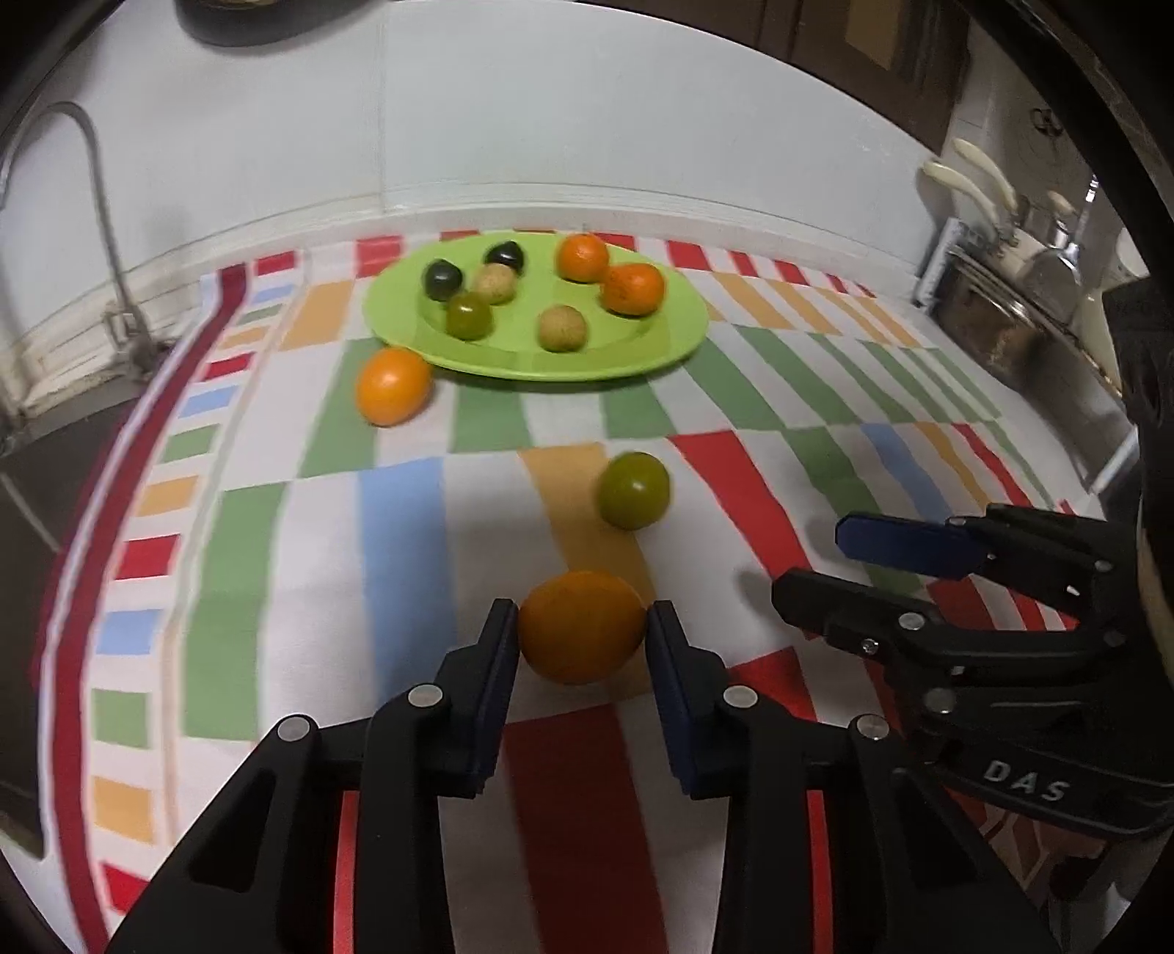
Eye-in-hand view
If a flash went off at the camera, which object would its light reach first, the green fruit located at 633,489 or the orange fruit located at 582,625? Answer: the orange fruit
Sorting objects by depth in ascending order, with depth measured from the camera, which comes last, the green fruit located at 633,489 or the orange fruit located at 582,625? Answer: the green fruit
